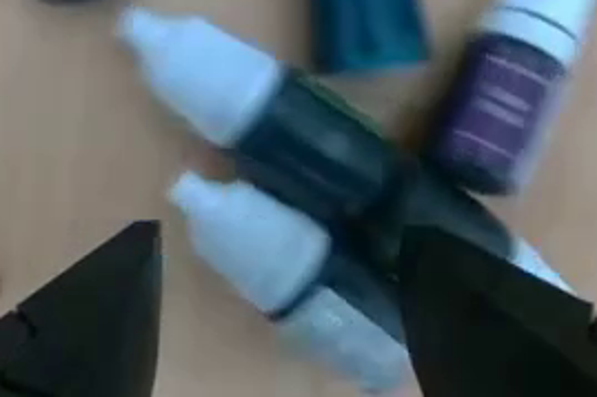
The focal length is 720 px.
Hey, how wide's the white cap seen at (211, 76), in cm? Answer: I'd say 1.4cm.
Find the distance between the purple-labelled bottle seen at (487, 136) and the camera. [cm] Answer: About 11.2cm from the camera.
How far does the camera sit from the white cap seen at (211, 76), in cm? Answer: It's about 10.5cm away.
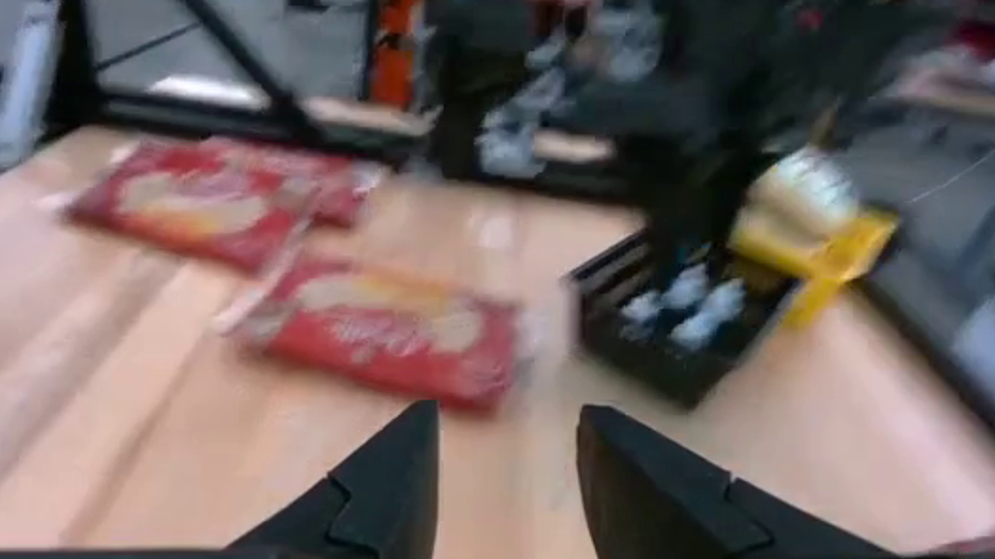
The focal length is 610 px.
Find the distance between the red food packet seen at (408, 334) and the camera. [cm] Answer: About 36.3cm from the camera.
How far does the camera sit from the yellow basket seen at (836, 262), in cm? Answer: It's about 45.6cm away.
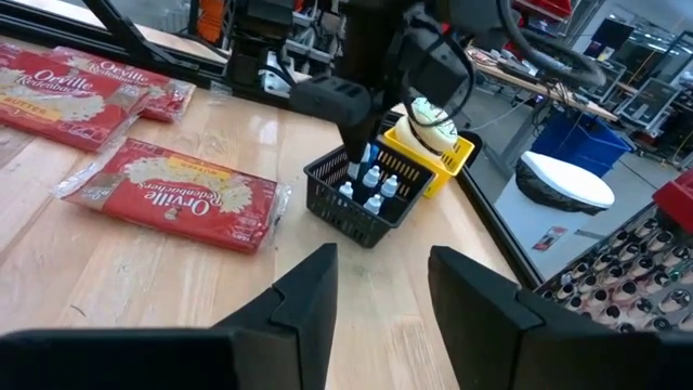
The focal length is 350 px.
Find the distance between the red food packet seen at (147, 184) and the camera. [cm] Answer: About 31.1cm from the camera.
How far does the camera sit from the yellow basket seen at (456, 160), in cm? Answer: It's about 53.8cm away.
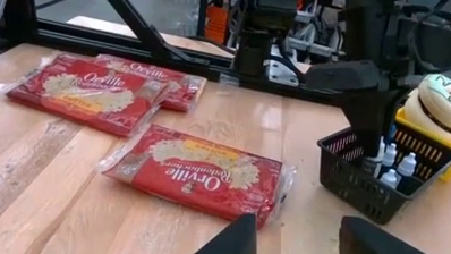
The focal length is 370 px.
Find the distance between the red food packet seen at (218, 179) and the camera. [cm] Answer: About 36.0cm from the camera.
